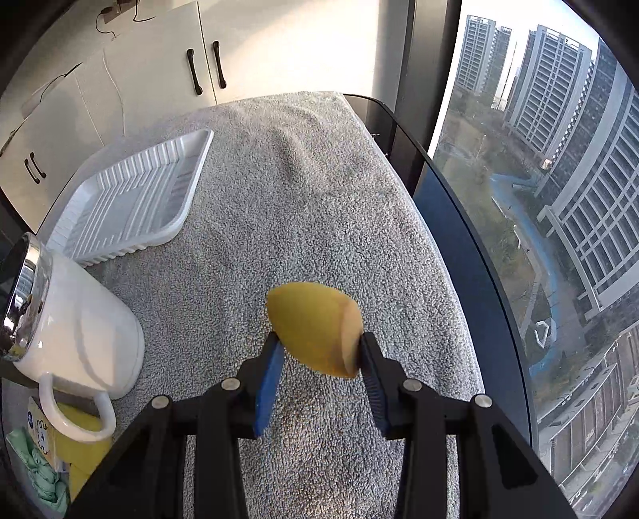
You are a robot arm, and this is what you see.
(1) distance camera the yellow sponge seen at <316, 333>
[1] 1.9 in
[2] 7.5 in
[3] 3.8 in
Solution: 3
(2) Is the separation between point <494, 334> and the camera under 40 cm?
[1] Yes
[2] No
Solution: 1
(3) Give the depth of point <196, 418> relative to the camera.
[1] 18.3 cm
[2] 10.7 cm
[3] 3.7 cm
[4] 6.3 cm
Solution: 4
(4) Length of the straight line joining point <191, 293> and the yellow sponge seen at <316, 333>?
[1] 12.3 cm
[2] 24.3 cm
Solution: 1
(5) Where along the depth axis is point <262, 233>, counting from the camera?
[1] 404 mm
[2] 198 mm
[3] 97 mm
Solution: 2
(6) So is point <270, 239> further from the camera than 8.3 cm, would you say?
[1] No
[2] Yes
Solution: 2
